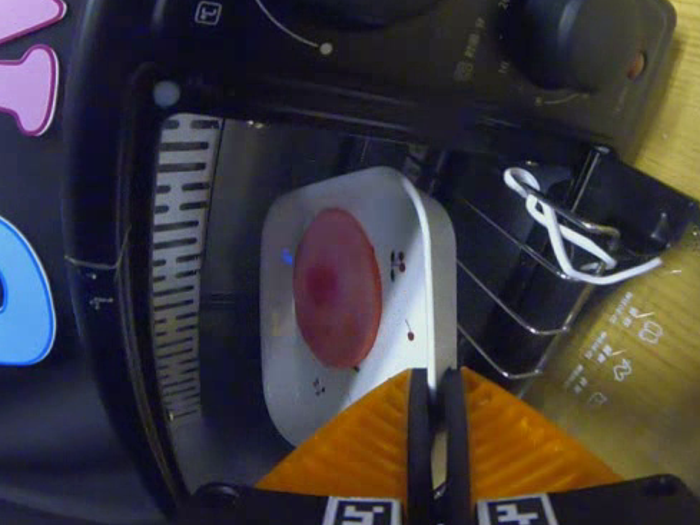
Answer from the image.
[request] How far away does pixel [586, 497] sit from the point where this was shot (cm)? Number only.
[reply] 6.8
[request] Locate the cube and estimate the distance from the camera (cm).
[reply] Cube not found
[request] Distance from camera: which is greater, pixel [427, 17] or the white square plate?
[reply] white square plate
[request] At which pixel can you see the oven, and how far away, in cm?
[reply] [401, 6], 7.5 centimeters
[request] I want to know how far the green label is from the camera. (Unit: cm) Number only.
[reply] No green label in this image
